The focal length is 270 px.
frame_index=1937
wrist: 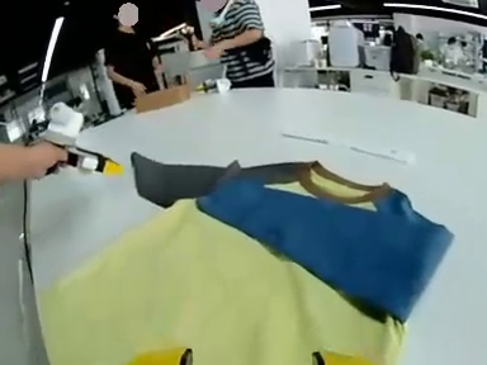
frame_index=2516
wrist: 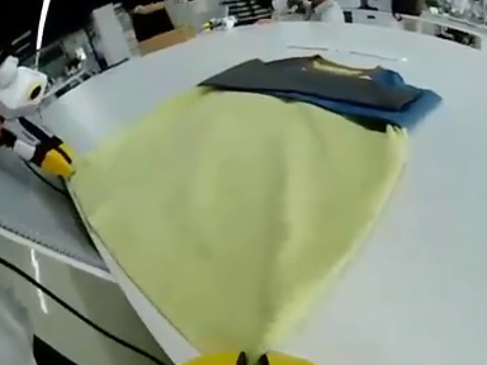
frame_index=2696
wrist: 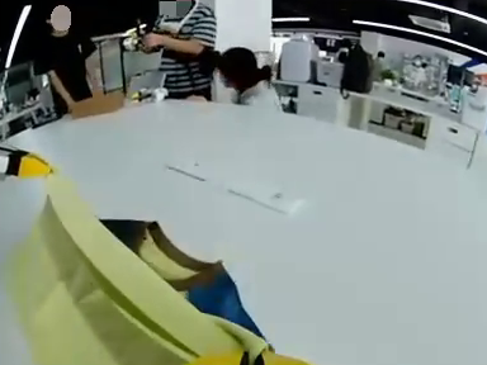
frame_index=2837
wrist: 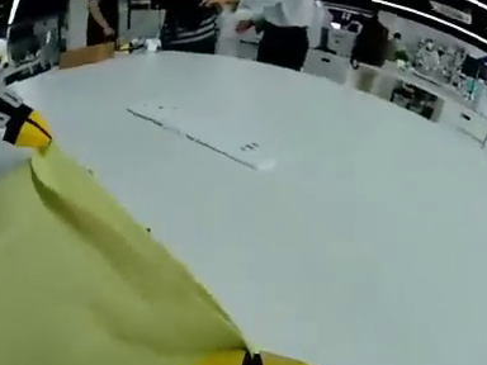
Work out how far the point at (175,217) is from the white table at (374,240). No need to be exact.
Approx. 16 centimetres
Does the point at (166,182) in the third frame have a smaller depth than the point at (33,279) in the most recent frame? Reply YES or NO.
NO
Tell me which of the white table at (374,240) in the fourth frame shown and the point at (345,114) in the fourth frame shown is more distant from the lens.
The point at (345,114) in the fourth frame shown
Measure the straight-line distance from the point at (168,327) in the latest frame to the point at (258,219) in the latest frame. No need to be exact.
Approx. 11 centimetres
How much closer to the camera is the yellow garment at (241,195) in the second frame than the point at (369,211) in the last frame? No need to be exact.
4 centimetres
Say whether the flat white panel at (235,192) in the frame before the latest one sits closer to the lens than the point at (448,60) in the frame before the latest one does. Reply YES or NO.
YES
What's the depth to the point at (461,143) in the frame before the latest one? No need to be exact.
Approx. 150 centimetres
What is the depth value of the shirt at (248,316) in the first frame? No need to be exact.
Approx. 20 centimetres
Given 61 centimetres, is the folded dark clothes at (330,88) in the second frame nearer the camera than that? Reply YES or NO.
YES
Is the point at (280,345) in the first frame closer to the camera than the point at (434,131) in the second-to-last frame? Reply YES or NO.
YES
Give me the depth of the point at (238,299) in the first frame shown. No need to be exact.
Approx. 22 centimetres
